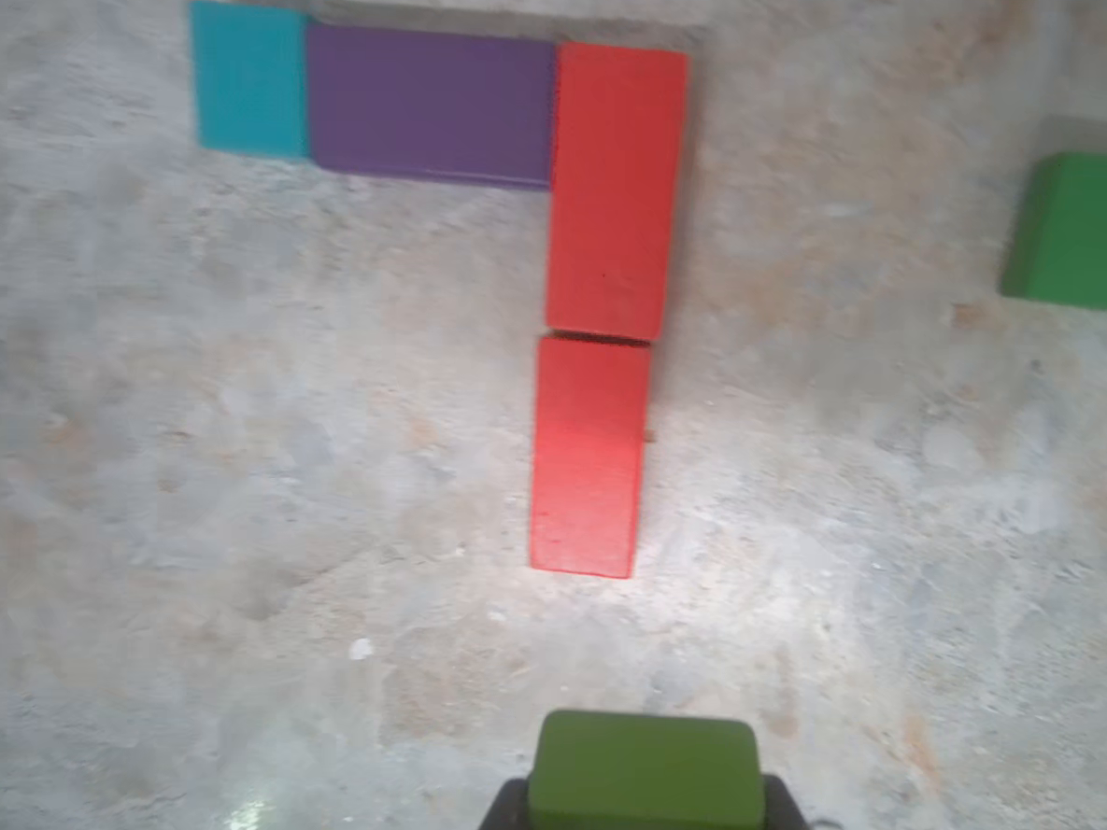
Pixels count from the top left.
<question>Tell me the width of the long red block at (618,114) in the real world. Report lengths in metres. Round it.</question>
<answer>0.03 metres</answer>
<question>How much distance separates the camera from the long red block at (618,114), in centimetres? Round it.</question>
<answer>15 centimetres</answer>
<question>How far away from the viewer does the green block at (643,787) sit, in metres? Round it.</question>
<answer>0.08 metres</answer>
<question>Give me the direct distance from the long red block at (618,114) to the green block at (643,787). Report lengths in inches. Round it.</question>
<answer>5 inches</answer>
